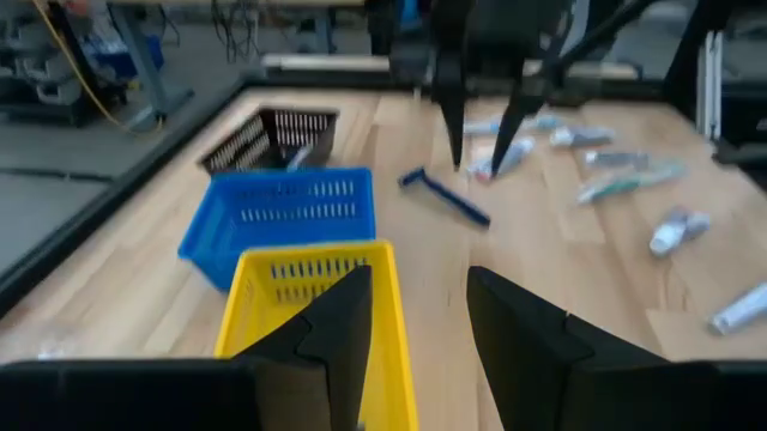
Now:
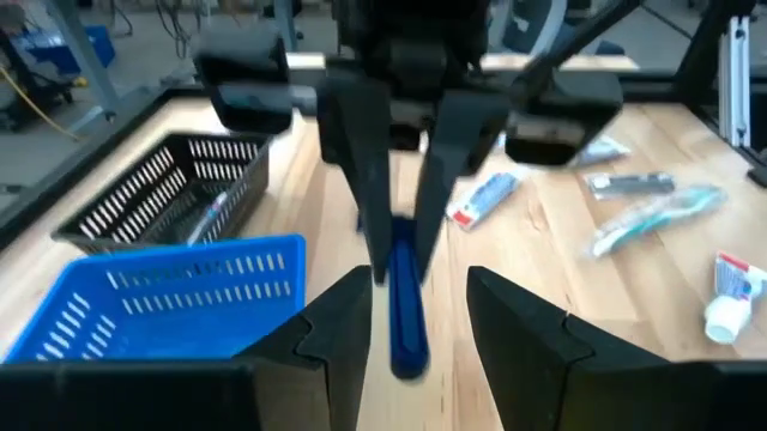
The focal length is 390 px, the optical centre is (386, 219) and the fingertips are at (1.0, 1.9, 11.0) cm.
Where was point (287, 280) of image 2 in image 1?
[354, 204]
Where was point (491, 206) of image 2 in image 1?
[504, 169]
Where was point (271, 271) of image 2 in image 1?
[344, 195]
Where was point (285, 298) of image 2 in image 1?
[351, 218]
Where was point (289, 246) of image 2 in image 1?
[359, 176]
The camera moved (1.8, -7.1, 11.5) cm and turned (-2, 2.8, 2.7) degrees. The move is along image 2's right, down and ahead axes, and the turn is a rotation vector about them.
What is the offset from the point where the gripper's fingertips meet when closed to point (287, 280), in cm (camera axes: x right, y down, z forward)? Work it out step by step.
Same point in image 1: (354, 204)
Lens distortion: small
Corrected for the turn = (354, 204) rotated by (2, -2.8, -2.7) degrees = (334, 192)
Parallax in y = 192 − 280 = -88 px
Pixels from centre = 192 − 219 = -27 px
Depth = (focal length × move down − pixels from centre × move ahead) ÷ parallax = (390 × (-7.1) − (-27) × 11.5) ÷ (-88) = (-2769 − (-310.5)) ÷ (-88) = -2458.5 ÷ (-88) = 27.9 cm
Right of the camera ≈ -7.2 cm
Down from the camera ≈ 4.5 cm
From the fingertips = (right, down, depth) − fingertips = (-7.2, 4.5, 27.9) − (1.0, 1.9, 11.0) = (-8.2, 2.6, 16.9) cm
If I closed now, would that point be between the fingertips? no
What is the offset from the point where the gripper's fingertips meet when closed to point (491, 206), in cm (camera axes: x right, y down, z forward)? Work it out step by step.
Same point in image 1: (504, 169)
Lens distortion: small
Corrected for the turn = (504, 169) rotated by (2, -2.8, -2.7) degrees = (481, 151)
Parallax in y = 151 − 206 = -55 px
Pixels from centre = 151 − 219 = -68 px
Depth = (focal length × move down − pixels from centre × move ahead) ÷ parallax = (390 × (-7.1) − (-68) × 11.5) ÷ (-55) = (-2769 − (-782)) ÷ (-55) = -1987 ÷ (-55) = 36.1 cm
Right of the camera = (x − centre x) × depth ÷ focal length = (491 − 386) × 36.1 ÷ 390 = 9.7 cm
Down from the camera = (y − centre y) × depth ÷ focal length = (206 − 219) × 36.1 ÷ 390 = -1.2 cm
From the fingertips = (right, down, depth) − fingertips = (9.7, -1.2, 36.1) − (1.0, 1.9, 11.0) = (8.7, -3.1, 25.1) cm
If I closed now, would that point be between the fingertips? no
